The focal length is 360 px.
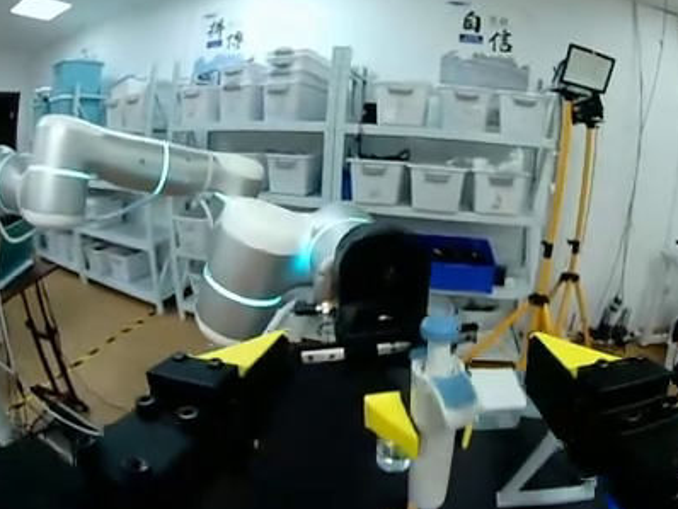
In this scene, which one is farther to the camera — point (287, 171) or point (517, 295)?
point (287, 171)

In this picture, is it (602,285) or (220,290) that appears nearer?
(220,290)

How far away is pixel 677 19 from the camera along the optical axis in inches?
53.14

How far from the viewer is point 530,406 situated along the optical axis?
1.903 ft

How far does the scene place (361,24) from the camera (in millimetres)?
2109

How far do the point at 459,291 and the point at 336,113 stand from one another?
1155mm

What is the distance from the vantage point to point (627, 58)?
161.6cm

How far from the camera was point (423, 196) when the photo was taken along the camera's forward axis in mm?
1741

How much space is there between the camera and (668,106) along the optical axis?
161.0 centimetres

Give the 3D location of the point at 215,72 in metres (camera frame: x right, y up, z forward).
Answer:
(-1.045, 1.380, 2.478)

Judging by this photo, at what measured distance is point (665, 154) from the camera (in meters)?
1.721

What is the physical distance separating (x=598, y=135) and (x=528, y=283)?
45.69 inches

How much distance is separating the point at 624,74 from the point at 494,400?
8.145 ft

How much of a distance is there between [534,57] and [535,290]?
1.533 m

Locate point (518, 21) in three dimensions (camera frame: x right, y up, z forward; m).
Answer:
(1.142, 1.554, 1.802)

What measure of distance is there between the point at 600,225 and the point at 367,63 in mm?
1992

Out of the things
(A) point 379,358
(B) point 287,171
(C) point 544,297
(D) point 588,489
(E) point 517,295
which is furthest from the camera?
(B) point 287,171

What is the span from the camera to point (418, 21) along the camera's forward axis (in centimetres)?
200.0

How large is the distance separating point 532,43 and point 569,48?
2.950 ft

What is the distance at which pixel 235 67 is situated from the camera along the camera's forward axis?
1911 mm

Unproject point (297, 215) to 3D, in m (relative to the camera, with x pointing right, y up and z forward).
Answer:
(-0.051, 0.046, 0.430)

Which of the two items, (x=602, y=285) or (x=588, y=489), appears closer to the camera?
(x=588, y=489)

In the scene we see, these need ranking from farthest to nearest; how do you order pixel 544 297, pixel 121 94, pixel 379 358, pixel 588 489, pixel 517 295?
pixel 121 94 > pixel 517 295 > pixel 544 297 > pixel 588 489 > pixel 379 358
